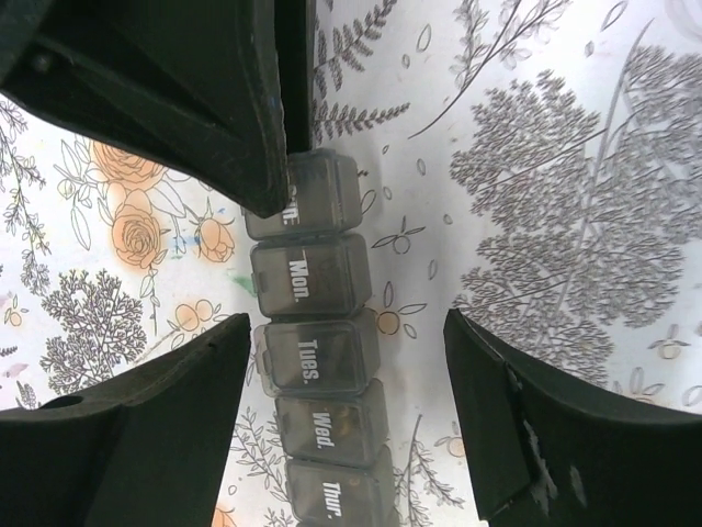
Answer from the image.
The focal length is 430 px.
> Depth comparison between the spot at pixel (296, 491) and the spot at pixel (33, 392): which is farther?
That's the spot at pixel (33, 392).
> Compute the depth of the spot at pixel (514, 499) in camera coordinates. (in centimeters) Round it.
About 9cm.
> The spot at pixel (383, 354) is how far from the camera (centimeters)? Round it.
It's roughly 17cm from the lens.
> In the actual world, the spot at pixel (33, 392) is how far from the spot at pixel (124, 171) (centimeters)? Round it.
approx 13cm
> From this vantage point, how far off is the spot at pixel (124, 171) (centimeters)? Round it.
Looks like 19cm.
> What distance separates the spot at pixel (247, 52) from the camera (centimeters)? Round it.
Somewhere near 9cm.
> If you stretched a string from the spot at pixel (624, 362) straight to the spot at pixel (296, 491), how long would it be (centimeters)? Round it.
Close to 13cm.
> Give the depth of the spot at pixel (624, 362) relative to the camera. (in centimeters) Round it.
15cm.
